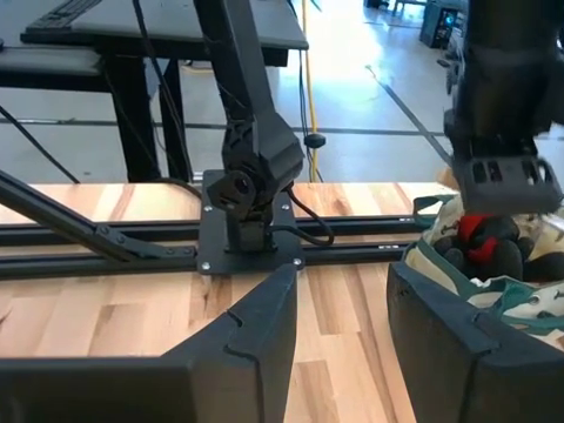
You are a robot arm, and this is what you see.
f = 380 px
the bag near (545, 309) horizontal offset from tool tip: Right: 19 centimetres.
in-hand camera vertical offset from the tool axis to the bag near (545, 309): Down: 13 centimetres.
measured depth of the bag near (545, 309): 32 centimetres.
